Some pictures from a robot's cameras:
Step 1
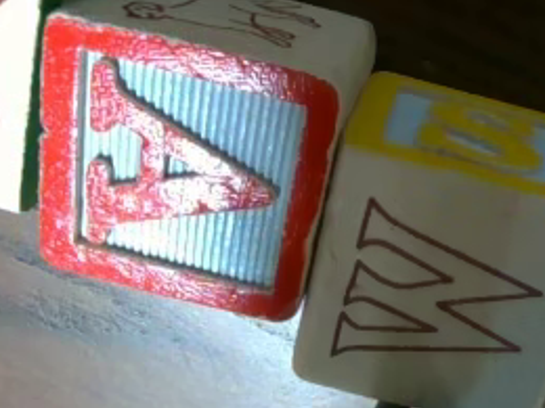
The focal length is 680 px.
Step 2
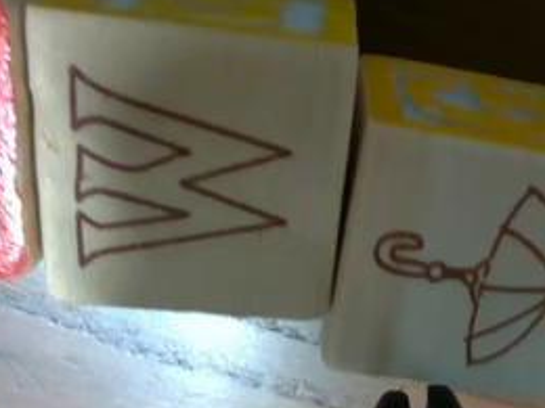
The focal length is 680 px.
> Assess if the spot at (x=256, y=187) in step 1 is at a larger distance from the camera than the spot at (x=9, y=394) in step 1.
No.
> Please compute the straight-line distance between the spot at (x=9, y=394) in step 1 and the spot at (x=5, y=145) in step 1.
Approximately 7.9 centimeters.
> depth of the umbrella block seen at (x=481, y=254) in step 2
Approximately 7.0 centimeters.
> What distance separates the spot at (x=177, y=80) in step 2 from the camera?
Approximately 6.5 centimeters.
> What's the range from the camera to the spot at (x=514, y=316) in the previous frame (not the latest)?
Approximately 6.8 centimeters.
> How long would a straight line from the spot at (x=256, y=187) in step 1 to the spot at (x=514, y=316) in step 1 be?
Approximately 3.0 centimeters.
